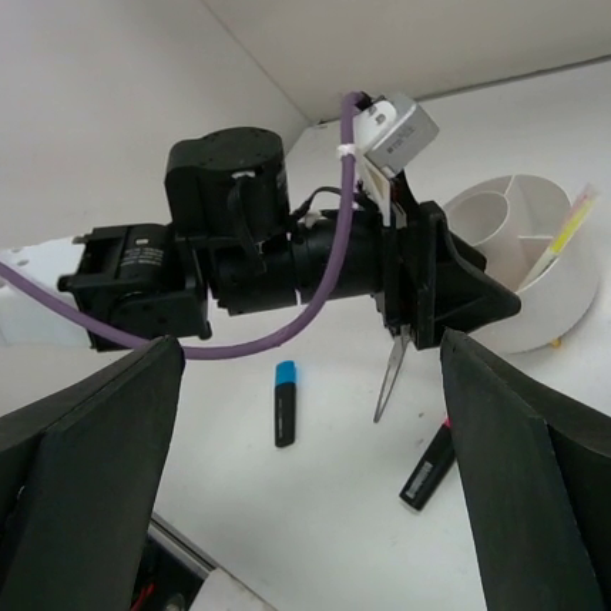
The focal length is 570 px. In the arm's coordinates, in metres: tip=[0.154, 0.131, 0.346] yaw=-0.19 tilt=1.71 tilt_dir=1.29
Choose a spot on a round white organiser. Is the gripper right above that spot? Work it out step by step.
Round white organiser: pixel (509, 218)
Spot straight below the gripper: below the picture
Gap right in the picture: about 0.035 m
Gap up in the picture: about 0.263 m
Picture right, in the arm's axes = (cos(yaw), sin(yaw)) = (cos(-0.19), sin(-0.19)) = (0.982, -0.189)
Picture up, in the arm's axes = (-sin(yaw), cos(yaw)) = (0.189, 0.982)
Move = gap right * picture right + gap up * picture up = 0.035 * (0.982, -0.189) + 0.263 * (0.189, 0.982) = (0.084, 0.252) m
Target = tip + move = (0.154, 0.131) + (0.084, 0.252) = (0.238, 0.383) m
Distance to move = sqrt(0.084^2 + 0.252^2) = 0.266 m
Lined up (within 0.02 m)? 0.266 >= 0.02, so no
